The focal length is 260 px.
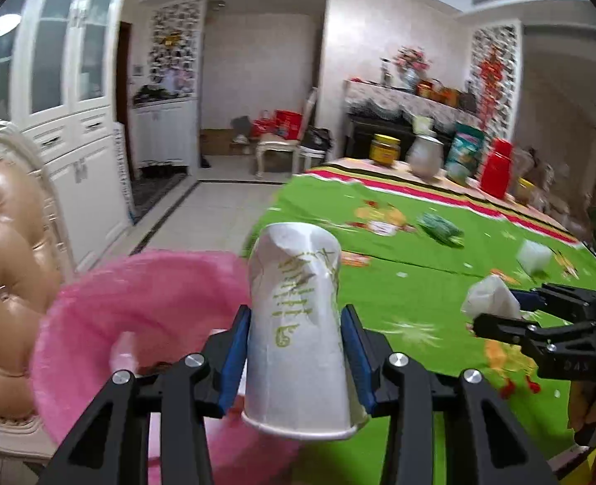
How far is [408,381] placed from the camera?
63 mm

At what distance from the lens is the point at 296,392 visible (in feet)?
0.261

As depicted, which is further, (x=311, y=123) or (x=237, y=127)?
(x=237, y=127)

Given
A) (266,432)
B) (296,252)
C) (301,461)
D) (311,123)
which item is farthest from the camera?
(311,123)

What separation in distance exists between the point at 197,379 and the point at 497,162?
1.126 metres

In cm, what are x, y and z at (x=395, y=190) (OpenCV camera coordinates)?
(25.5, -13.8, 63.0)

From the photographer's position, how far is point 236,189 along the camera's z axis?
8.554 feet

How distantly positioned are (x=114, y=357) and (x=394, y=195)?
0.642 metres

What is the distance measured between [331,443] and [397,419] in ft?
0.474

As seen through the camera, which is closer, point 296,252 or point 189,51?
point 296,252

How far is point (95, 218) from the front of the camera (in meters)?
1.267

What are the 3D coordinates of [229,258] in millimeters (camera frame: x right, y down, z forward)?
(-67, 16, 247)

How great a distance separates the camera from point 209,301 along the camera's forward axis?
271 millimetres

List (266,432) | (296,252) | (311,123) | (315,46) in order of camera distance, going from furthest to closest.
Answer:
1. (315,46)
2. (311,123)
3. (296,252)
4. (266,432)

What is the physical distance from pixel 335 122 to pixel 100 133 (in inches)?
88.63

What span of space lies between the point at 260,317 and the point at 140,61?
147.22 inches

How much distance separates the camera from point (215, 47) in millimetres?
2970

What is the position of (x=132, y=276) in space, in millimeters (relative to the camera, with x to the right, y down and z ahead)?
(-180, 36, 235)

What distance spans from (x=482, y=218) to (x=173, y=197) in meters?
2.557

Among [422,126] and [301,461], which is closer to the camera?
[301,461]

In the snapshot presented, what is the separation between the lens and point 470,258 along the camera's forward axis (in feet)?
1.259

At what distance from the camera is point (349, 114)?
2.243 m

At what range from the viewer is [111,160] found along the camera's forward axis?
1.359 m
